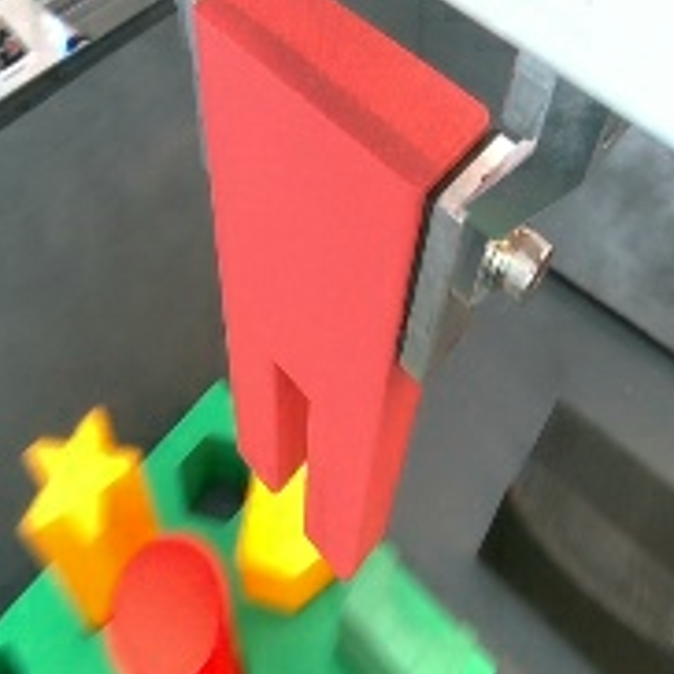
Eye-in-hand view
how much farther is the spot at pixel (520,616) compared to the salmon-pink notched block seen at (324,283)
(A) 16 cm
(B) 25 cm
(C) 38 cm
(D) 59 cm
(B) 25 cm
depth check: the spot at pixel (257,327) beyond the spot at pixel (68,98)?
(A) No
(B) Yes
(A) No
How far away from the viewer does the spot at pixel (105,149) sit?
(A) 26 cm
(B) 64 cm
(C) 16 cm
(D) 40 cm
(D) 40 cm
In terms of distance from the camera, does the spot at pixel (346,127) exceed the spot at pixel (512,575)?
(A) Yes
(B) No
(B) No
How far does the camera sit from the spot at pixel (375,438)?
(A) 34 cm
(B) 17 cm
(B) 17 cm
